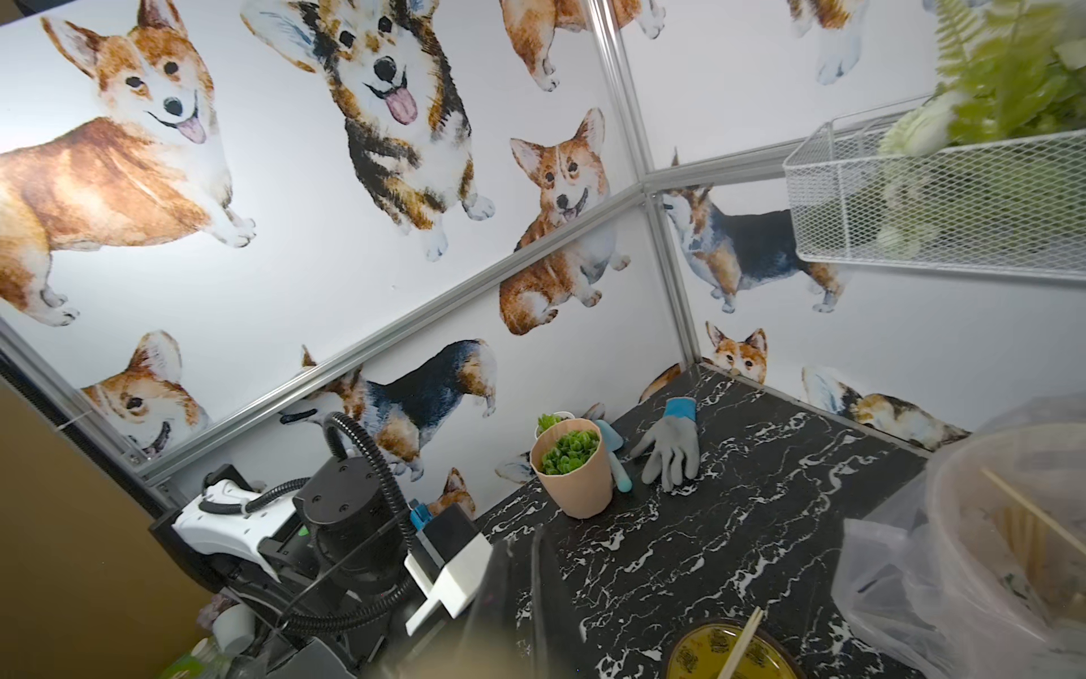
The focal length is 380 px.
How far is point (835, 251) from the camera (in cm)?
41.7
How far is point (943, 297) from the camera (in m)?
0.47
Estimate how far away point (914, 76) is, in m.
0.40
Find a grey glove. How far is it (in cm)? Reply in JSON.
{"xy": [676, 456], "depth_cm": 69.0}
